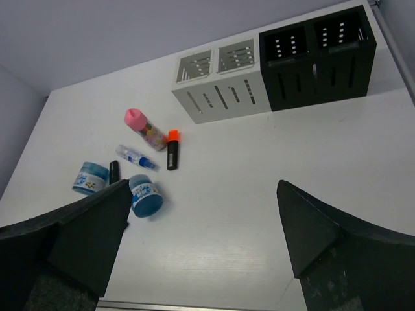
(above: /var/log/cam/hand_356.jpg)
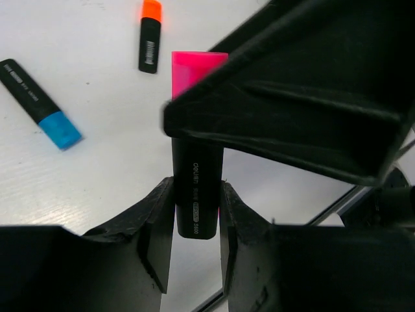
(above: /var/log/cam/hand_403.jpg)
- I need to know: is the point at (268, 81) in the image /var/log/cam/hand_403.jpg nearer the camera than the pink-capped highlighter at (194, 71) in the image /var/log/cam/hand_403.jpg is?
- yes
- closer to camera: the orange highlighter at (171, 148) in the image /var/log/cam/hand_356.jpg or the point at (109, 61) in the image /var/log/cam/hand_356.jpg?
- Looking at the orange highlighter at (171, 148) in the image /var/log/cam/hand_356.jpg and the point at (109, 61) in the image /var/log/cam/hand_356.jpg, what sits nearer the lens is the orange highlighter at (171, 148) in the image /var/log/cam/hand_356.jpg.
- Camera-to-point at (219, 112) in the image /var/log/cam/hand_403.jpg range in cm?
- The distance between the camera and the point at (219, 112) in the image /var/log/cam/hand_403.jpg comes out to 9.2 cm.
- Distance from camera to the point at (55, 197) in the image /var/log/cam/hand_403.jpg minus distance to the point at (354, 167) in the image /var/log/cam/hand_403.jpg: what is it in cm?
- Compared with the point at (354, 167) in the image /var/log/cam/hand_403.jpg, the point at (55, 197) in the image /var/log/cam/hand_403.jpg is farther from the lens by 15.8 cm.
